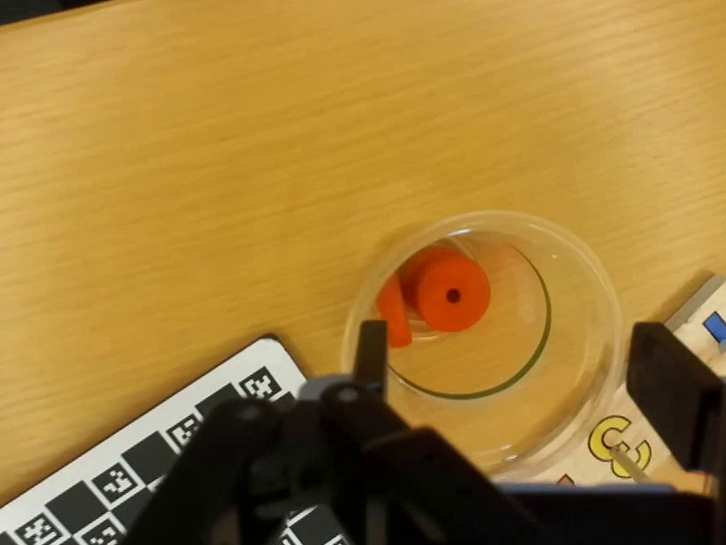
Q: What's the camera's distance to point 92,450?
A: about 11 in
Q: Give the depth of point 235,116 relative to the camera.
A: about 11 in
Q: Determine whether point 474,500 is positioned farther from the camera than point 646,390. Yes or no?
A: no
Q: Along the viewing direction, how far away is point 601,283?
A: about 12 in
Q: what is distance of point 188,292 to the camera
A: about 11 in
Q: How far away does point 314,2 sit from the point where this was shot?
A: about 10 in
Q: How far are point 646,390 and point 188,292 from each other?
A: about 8 in
